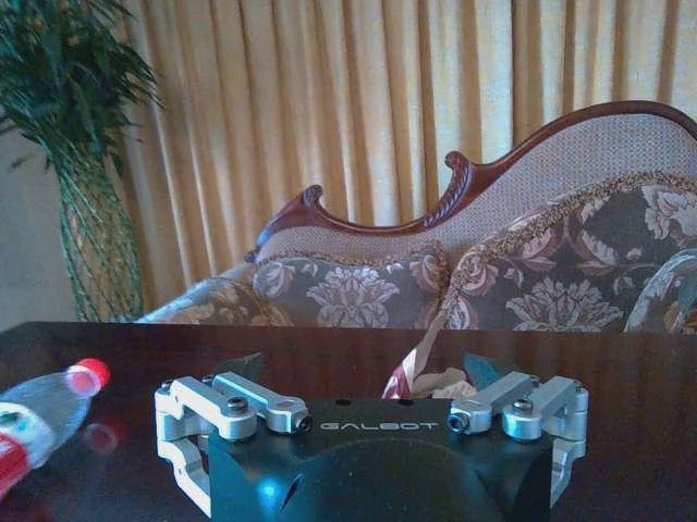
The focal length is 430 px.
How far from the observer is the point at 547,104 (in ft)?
6.245

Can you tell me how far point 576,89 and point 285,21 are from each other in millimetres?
1395

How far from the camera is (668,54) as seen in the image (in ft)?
5.751

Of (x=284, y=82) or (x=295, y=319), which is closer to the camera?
(x=295, y=319)

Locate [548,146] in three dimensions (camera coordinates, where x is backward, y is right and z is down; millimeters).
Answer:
(-1450, 699, -399)

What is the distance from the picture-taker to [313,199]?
1746 millimetres

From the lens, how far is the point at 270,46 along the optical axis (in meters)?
2.126

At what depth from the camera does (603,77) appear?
1.828m

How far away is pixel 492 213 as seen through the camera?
150.8 cm

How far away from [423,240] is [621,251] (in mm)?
621

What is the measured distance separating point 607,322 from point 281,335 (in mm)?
1080

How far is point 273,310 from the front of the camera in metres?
1.541

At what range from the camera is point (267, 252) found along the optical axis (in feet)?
5.788

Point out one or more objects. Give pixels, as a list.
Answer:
- crumpled reddish-and-white wrapper (427,380)

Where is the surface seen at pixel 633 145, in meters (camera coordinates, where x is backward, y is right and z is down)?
(-1.344, 0.920, -0.374)

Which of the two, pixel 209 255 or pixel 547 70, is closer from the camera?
pixel 547 70

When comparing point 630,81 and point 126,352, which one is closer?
point 126,352

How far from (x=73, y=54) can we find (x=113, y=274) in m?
0.943
